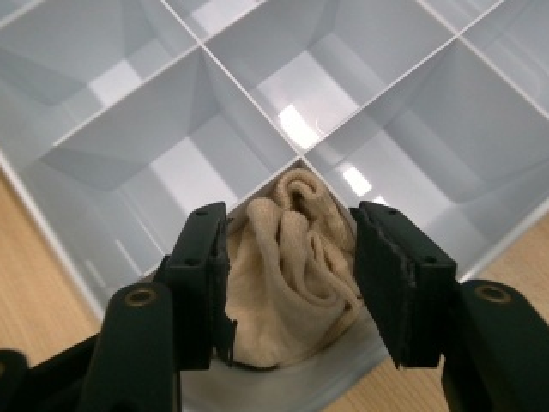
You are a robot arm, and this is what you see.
<question>For this image, is the bunched beige cloth less than 8 inches away from the camera?</question>
<answer>yep</answer>
<question>Let me know whether the point at 124,248 is farther from the camera than 10 inches.</question>
<answer>nope</answer>
<question>Find the real distance, not the image one, between the point at 194,290 and the point at 76,263. Give it in inches. Round it.</question>
<answer>2</answer>
